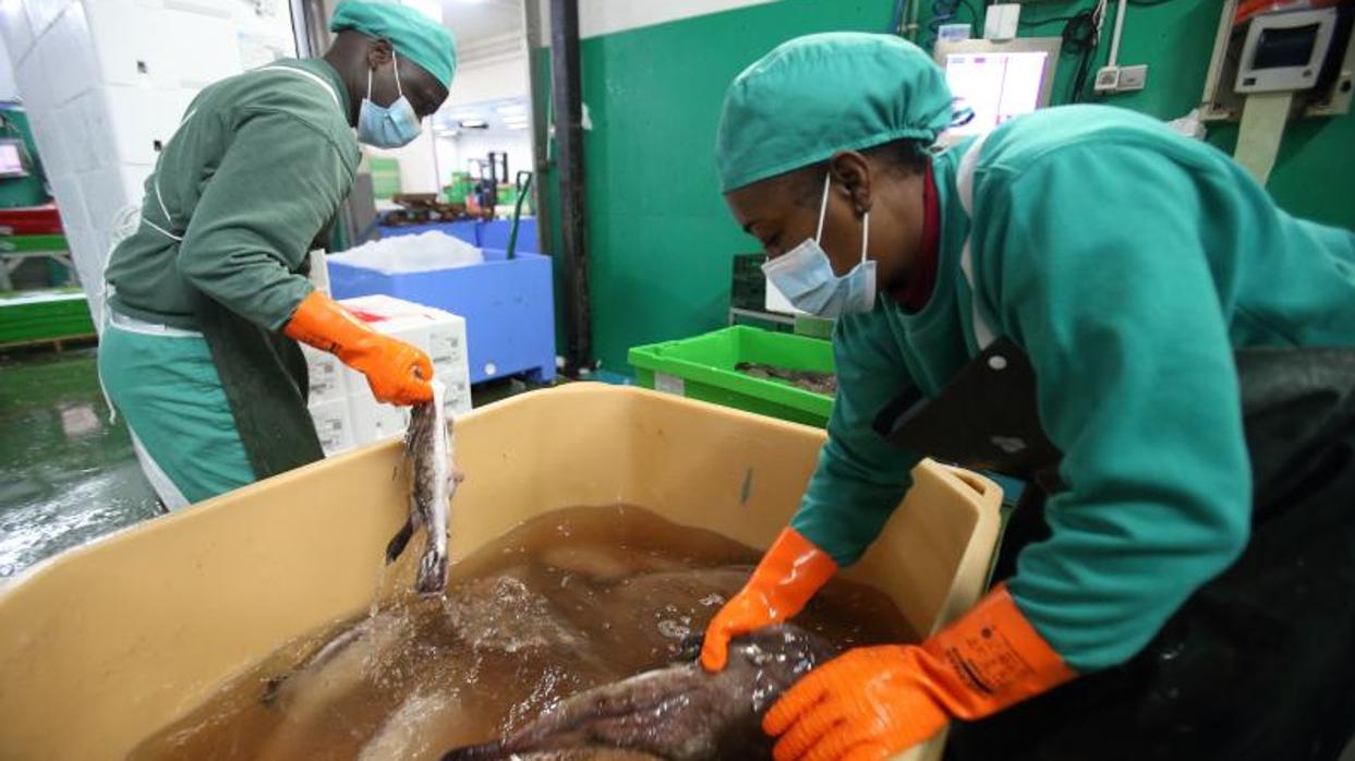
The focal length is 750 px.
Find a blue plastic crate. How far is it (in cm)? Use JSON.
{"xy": [484, 306], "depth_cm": 252.0}
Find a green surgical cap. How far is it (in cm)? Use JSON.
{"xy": [826, 104], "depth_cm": 70.6}
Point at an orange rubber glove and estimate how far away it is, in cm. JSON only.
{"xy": [915, 686], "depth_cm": 71.0}
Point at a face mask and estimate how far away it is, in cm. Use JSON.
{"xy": [820, 275], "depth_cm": 77.7}
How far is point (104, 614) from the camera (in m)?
0.866
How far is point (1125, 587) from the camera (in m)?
0.591
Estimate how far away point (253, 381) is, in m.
1.189
